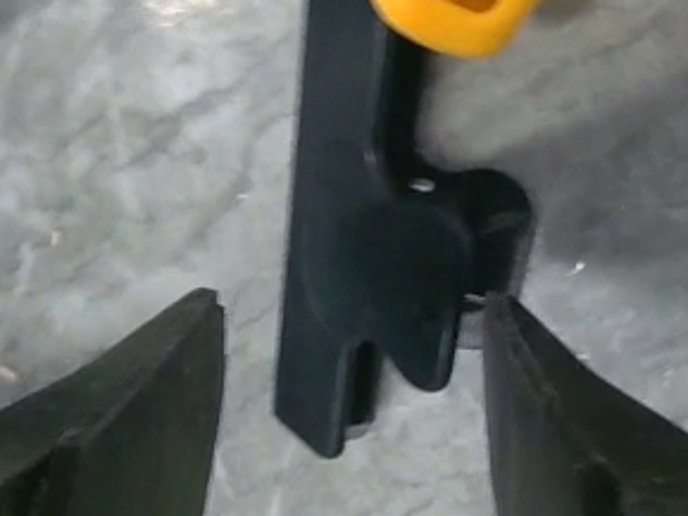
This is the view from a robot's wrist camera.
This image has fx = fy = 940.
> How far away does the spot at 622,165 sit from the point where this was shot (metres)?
0.149m
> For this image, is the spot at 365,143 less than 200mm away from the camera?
Yes
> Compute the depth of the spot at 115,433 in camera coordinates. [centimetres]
9.3cm
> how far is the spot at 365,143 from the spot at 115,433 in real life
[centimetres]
7.6cm
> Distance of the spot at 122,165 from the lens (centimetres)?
19.6cm
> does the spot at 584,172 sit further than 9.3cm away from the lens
Yes
